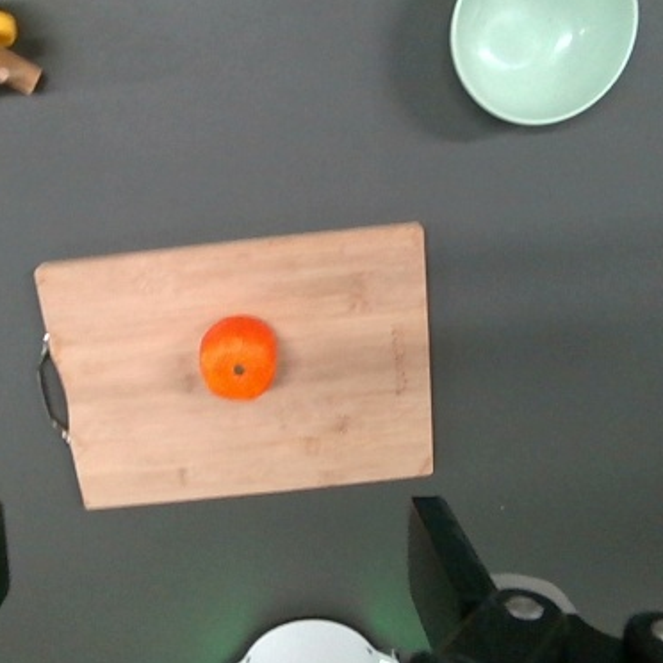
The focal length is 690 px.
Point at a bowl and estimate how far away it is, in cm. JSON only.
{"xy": [546, 11], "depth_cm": 53.1}
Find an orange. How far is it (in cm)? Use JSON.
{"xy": [237, 346], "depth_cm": 55.0}
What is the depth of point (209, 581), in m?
0.69
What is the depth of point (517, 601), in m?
0.11
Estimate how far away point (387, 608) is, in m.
0.70
